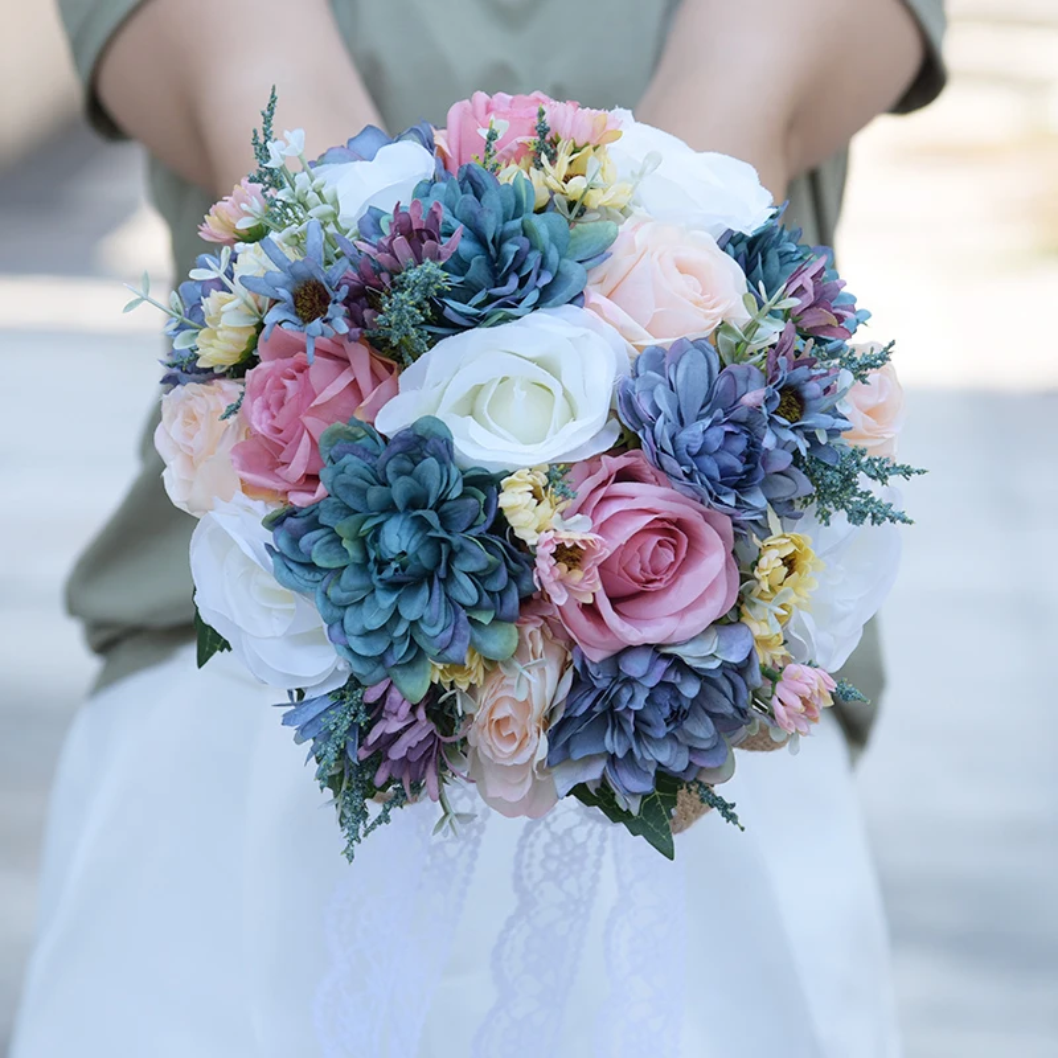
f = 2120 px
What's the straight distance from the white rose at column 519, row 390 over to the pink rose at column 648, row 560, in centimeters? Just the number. 6.9
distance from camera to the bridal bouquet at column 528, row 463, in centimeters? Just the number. 68.1
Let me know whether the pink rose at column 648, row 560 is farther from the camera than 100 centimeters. no
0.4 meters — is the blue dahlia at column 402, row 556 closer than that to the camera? no
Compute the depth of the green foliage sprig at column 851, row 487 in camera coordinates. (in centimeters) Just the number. 71.4
